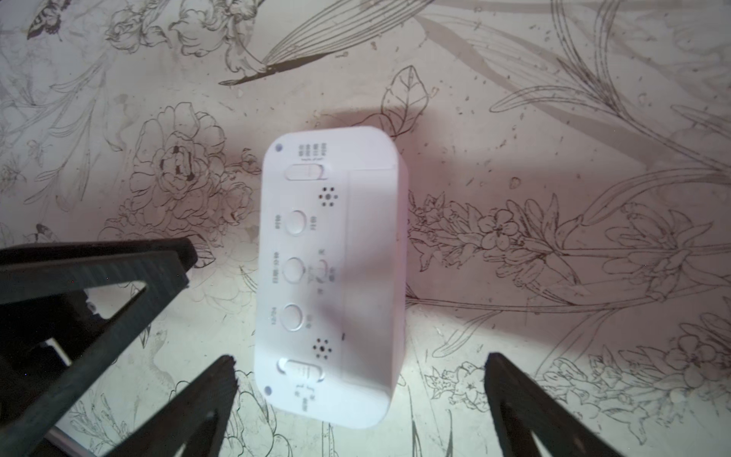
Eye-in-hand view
(1) The spot at pixel (179, 231): how much farther than the spot at pixel (547, 16)?
Solution: 73 millimeters
(2) Estimate how far from the lens the alarm near (332, 256) is.
Solution: 129 millimeters
(3) Check whether the distance from the camera to the spot at pixel (181, 114) exceeds 300 millimeters.
Solution: no
